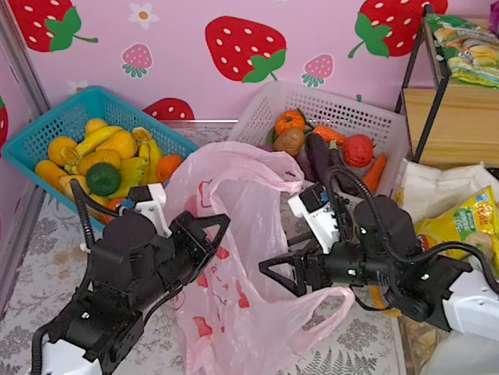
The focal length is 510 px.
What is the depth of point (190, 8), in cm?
105.1
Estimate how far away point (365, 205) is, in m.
0.658
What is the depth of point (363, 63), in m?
1.162
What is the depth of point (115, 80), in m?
1.185
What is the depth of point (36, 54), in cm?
112.5
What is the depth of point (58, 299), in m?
0.954
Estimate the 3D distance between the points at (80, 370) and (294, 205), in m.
0.336
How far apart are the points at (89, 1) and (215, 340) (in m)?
0.706
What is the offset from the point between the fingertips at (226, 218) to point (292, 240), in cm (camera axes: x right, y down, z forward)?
9.9, 3.3, 0.8
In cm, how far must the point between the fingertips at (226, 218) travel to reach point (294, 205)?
11.4
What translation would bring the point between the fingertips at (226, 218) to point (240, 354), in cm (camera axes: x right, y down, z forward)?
2.0, 20.9, 1.7
